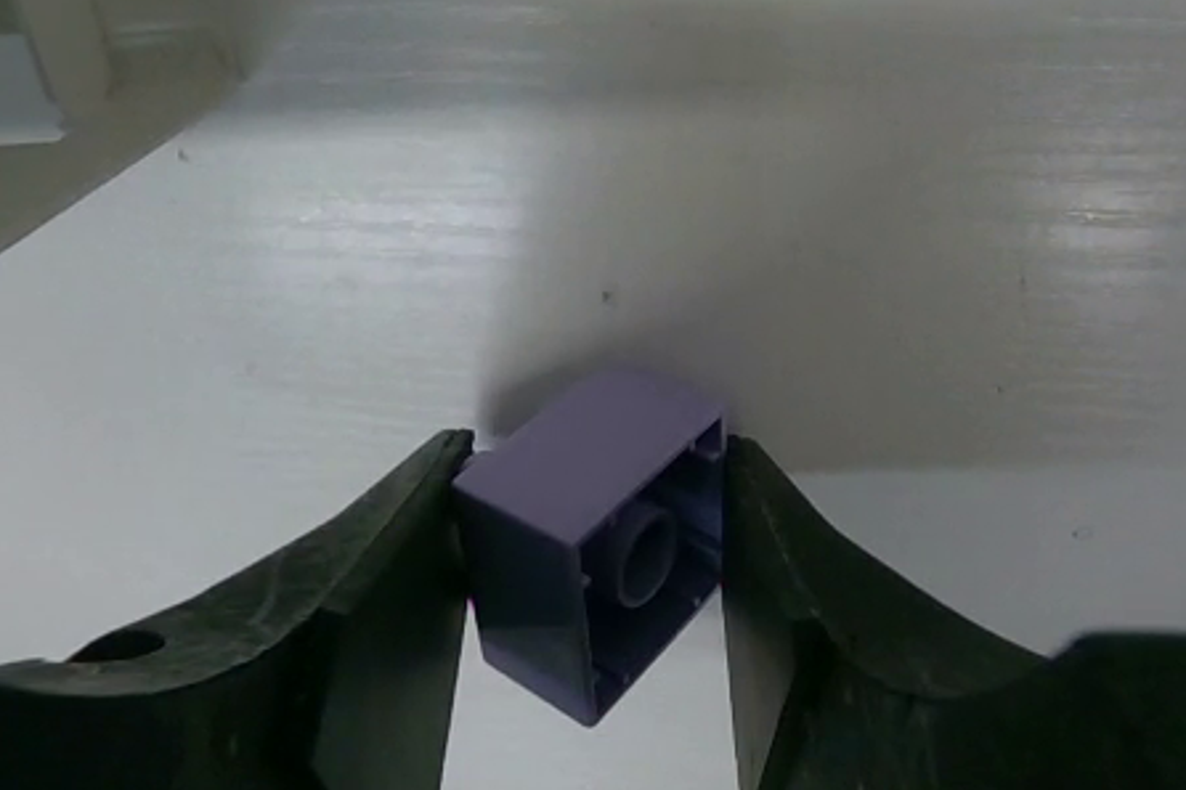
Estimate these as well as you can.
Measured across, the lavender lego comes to 4 cm.
